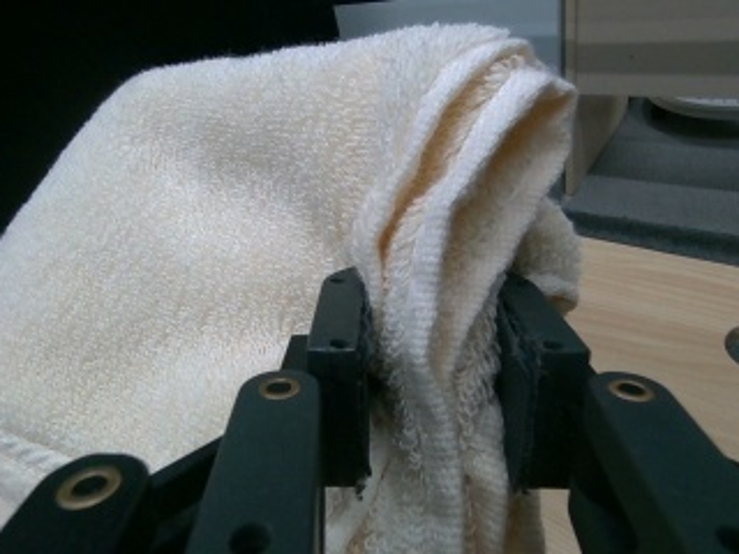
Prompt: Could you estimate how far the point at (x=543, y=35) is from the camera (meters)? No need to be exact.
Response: 1.3 metres.

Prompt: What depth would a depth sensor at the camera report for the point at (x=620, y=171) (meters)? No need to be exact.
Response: 1.5 metres.

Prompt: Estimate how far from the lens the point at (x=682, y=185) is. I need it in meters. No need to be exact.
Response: 1.4 metres.

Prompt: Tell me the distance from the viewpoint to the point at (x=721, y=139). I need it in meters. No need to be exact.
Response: 1.5 metres.

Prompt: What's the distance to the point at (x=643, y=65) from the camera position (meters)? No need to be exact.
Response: 1.2 metres.

